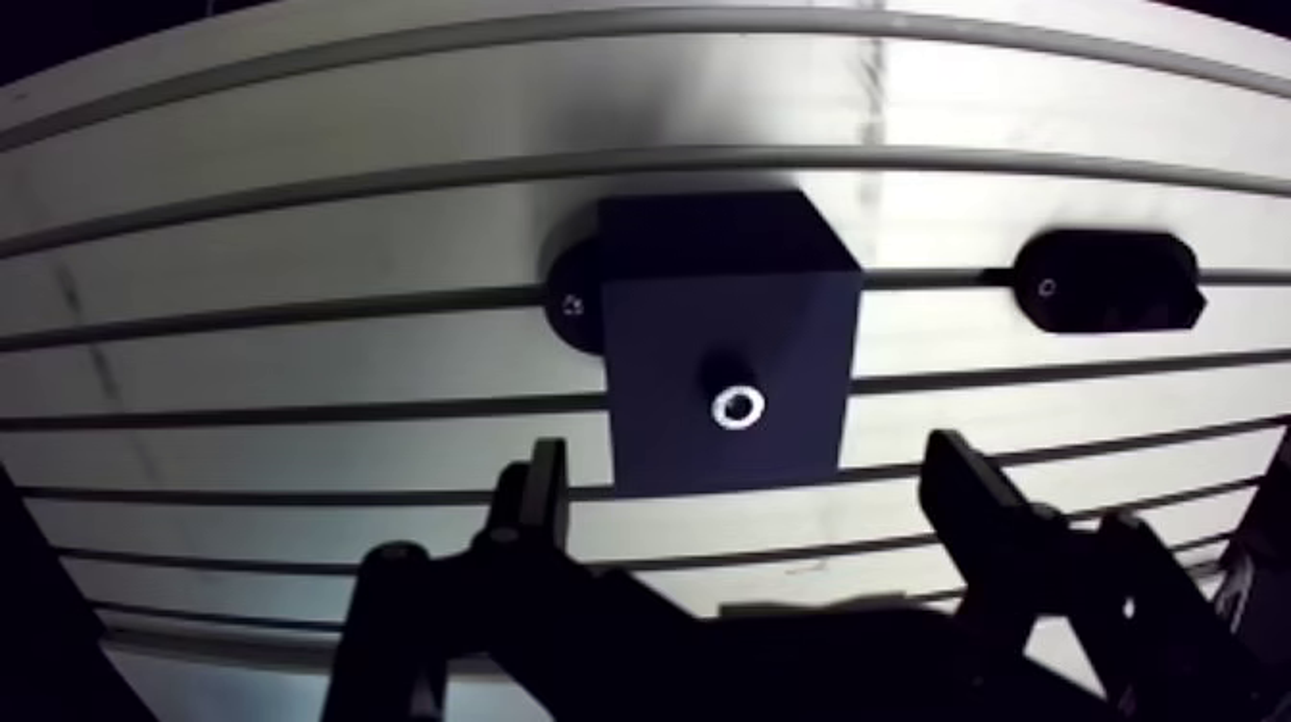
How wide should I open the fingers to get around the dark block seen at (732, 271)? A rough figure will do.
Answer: 7 centimetres
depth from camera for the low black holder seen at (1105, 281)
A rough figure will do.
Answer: 25 centimetres
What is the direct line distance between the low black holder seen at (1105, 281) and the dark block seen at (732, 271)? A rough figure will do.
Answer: 17 centimetres
